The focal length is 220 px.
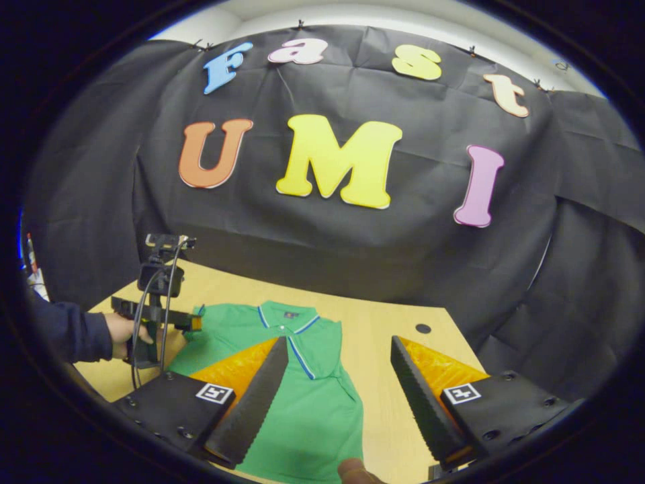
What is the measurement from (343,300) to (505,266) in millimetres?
652

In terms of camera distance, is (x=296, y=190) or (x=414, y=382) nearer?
(x=414, y=382)

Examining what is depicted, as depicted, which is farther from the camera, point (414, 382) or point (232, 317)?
point (232, 317)

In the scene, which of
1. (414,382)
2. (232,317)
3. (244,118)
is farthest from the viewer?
(244,118)

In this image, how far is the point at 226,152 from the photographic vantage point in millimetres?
658

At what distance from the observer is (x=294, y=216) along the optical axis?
2.250 ft

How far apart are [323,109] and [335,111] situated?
4.3 cm

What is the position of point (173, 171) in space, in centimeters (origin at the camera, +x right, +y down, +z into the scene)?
(-62.4, -33.2, 69.1)

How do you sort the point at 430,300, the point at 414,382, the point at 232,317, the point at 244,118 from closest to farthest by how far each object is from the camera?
the point at 414,382, the point at 232,317, the point at 244,118, the point at 430,300

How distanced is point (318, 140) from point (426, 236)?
1.625ft

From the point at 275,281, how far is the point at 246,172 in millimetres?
454

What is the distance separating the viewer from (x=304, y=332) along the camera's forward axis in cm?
53.7

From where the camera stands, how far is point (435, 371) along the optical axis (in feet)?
0.272

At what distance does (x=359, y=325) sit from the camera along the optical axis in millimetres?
592

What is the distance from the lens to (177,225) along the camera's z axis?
2.436 ft

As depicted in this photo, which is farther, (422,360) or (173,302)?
(173,302)

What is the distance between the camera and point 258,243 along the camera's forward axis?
0.727m

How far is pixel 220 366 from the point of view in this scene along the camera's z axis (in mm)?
93

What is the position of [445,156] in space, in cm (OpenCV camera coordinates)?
(38.7, -31.9, 56.2)

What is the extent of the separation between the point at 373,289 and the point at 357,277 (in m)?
0.081

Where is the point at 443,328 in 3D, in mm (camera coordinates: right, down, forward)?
(402, 329, 585)

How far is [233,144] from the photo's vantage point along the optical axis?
25.57 inches

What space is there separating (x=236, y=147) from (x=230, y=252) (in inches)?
17.06
